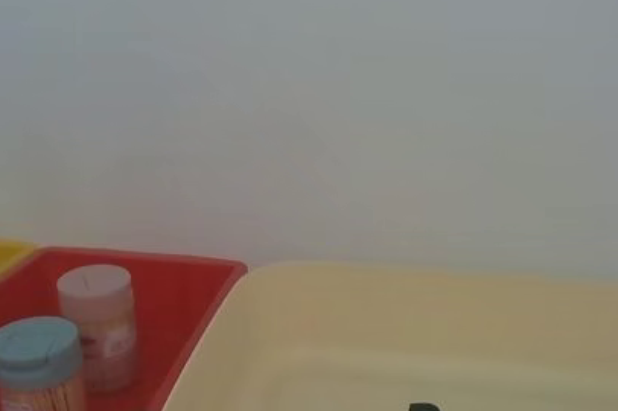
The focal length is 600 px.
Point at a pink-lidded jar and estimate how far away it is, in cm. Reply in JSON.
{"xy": [95, 294], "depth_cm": 39.2}
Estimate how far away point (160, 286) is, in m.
0.483
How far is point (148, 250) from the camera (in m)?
0.573
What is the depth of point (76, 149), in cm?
54.5
